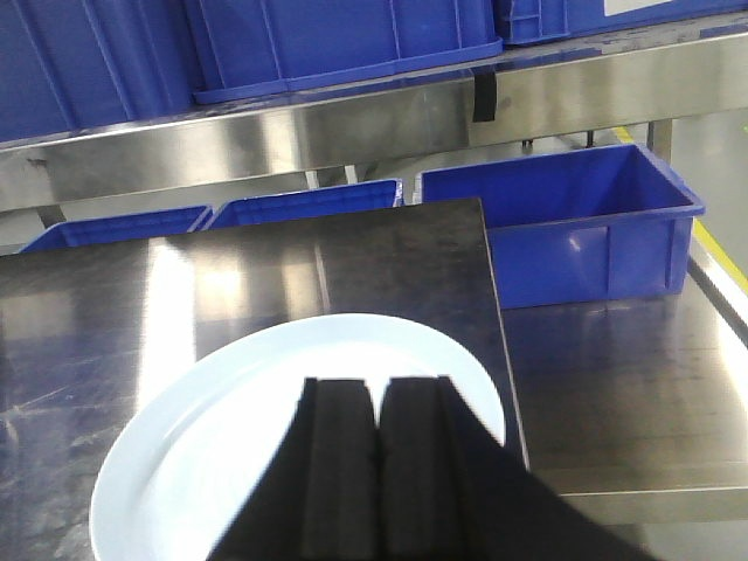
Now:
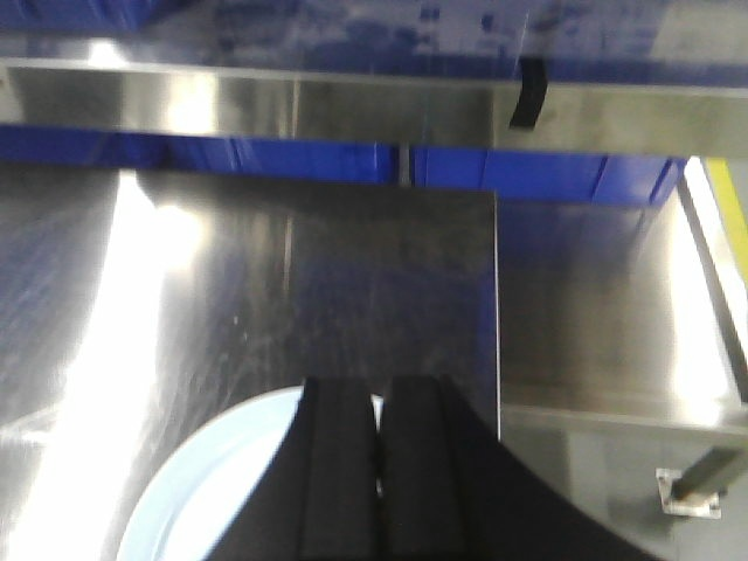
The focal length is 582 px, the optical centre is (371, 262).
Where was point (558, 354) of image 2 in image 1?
[612, 436]
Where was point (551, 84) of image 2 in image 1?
[498, 72]
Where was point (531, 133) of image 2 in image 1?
[493, 123]
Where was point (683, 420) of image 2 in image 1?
out of view
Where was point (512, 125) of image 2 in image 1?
[475, 118]
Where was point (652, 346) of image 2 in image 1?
[712, 414]
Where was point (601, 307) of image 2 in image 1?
[647, 387]
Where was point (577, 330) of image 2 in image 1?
[627, 411]
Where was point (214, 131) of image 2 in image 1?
[227, 180]
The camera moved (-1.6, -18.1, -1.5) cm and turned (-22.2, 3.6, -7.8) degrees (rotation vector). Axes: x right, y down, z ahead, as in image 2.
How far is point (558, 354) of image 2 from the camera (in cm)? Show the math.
Match in image 1: (612, 436)
Lens distortion: small
Corrected for the turn = (612, 436) rotated by (22.2, -3.6, 7.8) degrees = (551, 231)
Parallax in y = 231 − 354 = -123 px
Pixels from centre = 231 − 262 = -31 px
Depth = (focal length × move down − pixels from centre × move ahead) ÷ parallax = (582 × (-18.1) − (-31) × (-1.5)) ÷ (-123) = (-10534.2 − 46.5) ÷ (-123) = -10580.7 ÷ (-123) = 86.0 cm
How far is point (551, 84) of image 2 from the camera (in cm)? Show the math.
Match in image 1: (498, 72)
Lens distortion: small
Corrected for the turn = (498, 72) rotated by (22.2, -3.6, 7.8) degrees = (532, -201)
Parallax in y = -201 − 84 = -285 px
Pixels from centre = -201 − 262 = -463 px
Depth = (focal length × move down − pixels from centre × move ahead) ÷ parallax = (582 × (-18.1) − (-463) × (-1.5)) ÷ (-285) = (-10534.2 − 694.5) ÷ (-285) = -11228.7 ÷ (-285) = 39.4 cm
